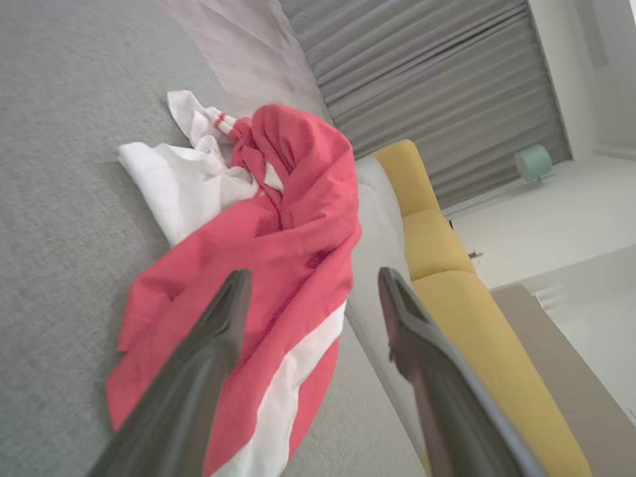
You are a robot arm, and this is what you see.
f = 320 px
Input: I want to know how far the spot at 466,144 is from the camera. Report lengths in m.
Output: 3.406 metres
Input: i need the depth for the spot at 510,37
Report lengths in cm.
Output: 306.1 centimetres
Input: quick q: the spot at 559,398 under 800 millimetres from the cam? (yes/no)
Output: no
